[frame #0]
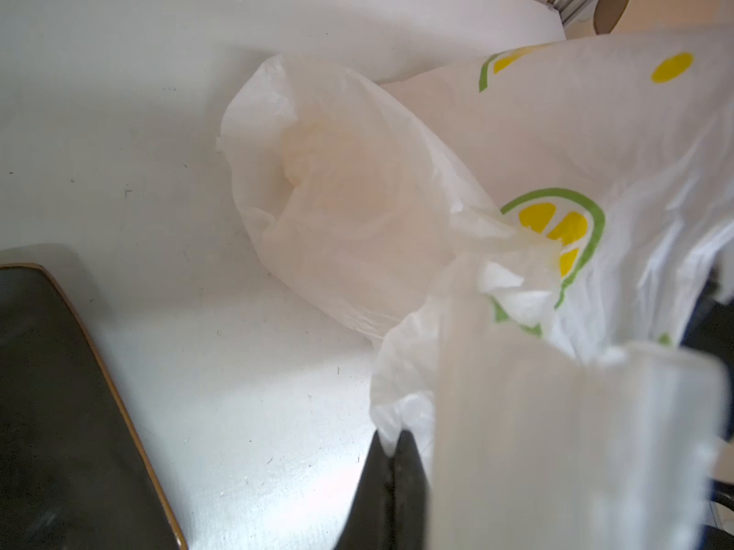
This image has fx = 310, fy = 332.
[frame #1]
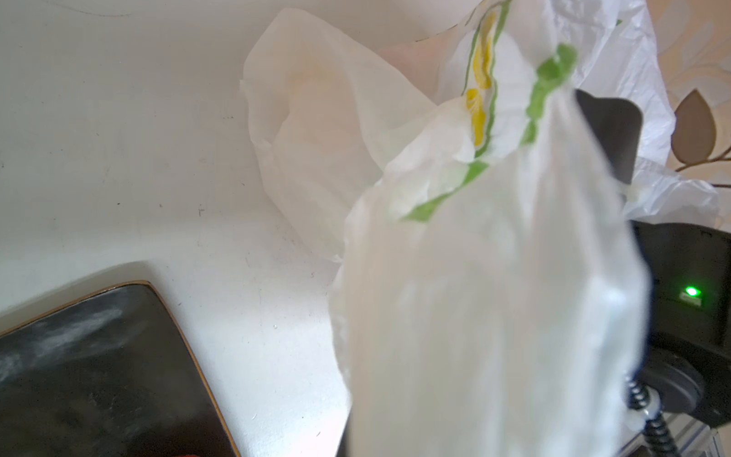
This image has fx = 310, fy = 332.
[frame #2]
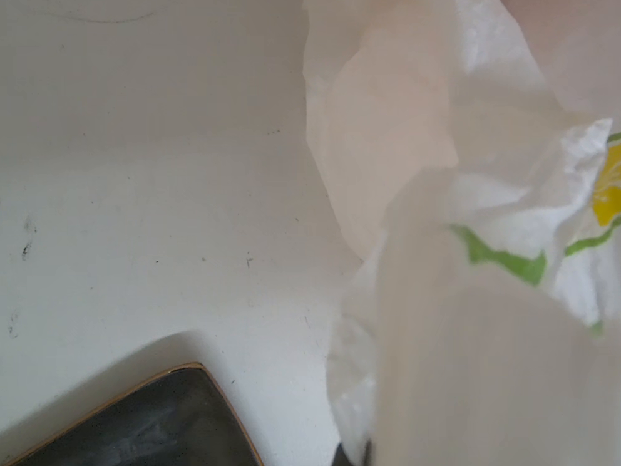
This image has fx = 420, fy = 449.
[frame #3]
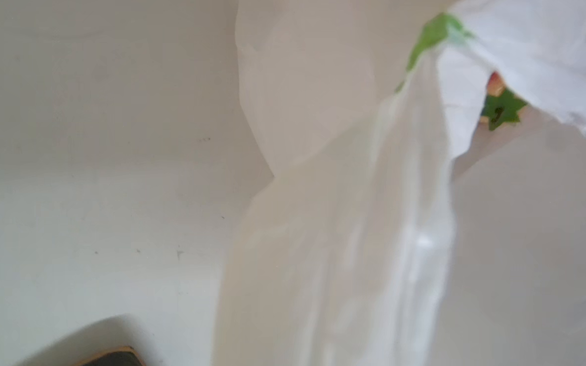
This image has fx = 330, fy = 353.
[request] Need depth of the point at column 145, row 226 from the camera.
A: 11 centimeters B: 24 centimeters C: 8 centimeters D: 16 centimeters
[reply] B
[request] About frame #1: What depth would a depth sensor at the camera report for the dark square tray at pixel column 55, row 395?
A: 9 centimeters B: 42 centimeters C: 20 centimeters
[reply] C
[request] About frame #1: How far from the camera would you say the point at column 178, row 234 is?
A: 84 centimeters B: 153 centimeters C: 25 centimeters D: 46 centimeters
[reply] C
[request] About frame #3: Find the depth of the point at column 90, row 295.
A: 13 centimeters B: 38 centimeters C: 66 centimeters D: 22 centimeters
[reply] D
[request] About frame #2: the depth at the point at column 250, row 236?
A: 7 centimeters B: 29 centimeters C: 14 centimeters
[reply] B
